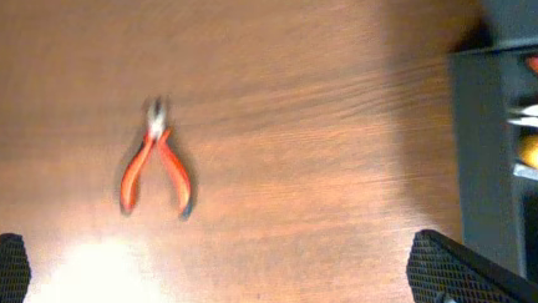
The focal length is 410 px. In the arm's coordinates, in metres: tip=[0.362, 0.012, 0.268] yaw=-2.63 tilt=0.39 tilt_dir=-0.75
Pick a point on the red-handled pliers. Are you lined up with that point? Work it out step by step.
Red-handled pliers: at (158, 132)
Where the gripper would land: (258, 121)
Offset right in the image ≈ -0.090 m
Offset up in the image ≈ -0.011 m
Image right, in the arm's axes = (cos(yaw), sin(yaw)) = (cos(-2.63), sin(-2.63)) = (-0.872, -0.490)
Image up, in the arm's axes = (-sin(yaw), cos(yaw)) = (0.490, -0.872)
Move = offset right × image right + offset up × image up = -0.090 × (-0.872, -0.490) + (-0.011) × (0.490, -0.872) = (0.073, 0.054) m
New position = tip + move = (0.362, 0.012) + (0.073, 0.054) = (0.435, 0.066) m
Distance to move = √(0.073² + 0.054²) = 0.091 m
Lined up (within 0.02 m)? 0.091 ≥ 0.02, so no
